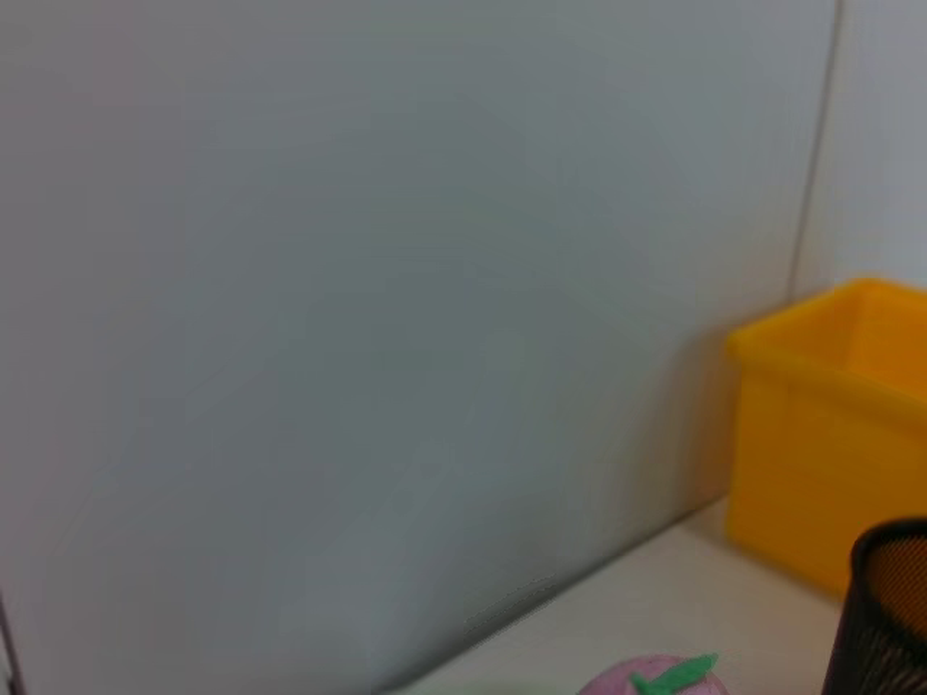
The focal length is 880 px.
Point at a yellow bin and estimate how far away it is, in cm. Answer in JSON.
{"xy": [833, 427], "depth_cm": 39.3}
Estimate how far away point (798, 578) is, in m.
0.442
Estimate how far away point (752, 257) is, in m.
0.440
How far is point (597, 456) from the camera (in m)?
0.418
